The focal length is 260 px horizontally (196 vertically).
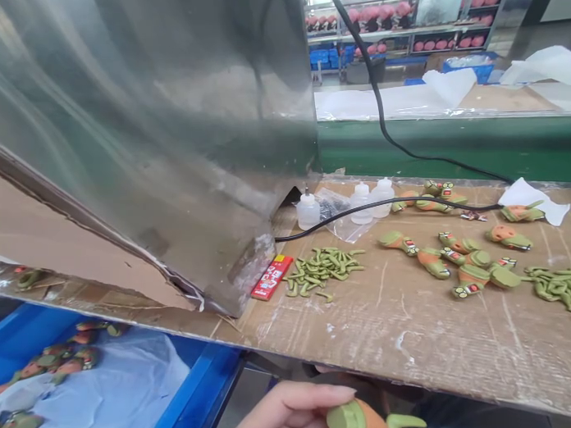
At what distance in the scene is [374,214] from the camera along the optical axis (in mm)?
409

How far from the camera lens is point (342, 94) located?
1.002m

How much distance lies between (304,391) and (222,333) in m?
0.186

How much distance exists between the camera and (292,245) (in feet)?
1.309

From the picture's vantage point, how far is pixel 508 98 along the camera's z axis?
78.9cm

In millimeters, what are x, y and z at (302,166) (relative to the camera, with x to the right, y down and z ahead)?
(30, -103, 429)

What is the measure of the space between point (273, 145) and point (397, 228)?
248 mm

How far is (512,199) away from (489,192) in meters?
0.049

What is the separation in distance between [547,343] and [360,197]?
30.1 centimetres

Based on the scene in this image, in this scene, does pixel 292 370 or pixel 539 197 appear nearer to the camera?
pixel 539 197

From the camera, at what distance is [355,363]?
242mm

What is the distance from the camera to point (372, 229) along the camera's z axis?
1.312 ft

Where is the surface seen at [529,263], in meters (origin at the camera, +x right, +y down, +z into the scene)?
(0.317, 0.085, 0.300)

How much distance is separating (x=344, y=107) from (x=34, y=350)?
1.148 meters

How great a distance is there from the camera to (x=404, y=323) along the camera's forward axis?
268 millimetres

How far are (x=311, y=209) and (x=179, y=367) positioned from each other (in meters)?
0.430

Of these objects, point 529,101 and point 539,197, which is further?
point 529,101

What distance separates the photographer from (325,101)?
3.122 feet

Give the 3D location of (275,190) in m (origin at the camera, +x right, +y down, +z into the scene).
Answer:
(-0.012, -0.041, 0.352)

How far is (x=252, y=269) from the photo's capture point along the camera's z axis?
0.320m
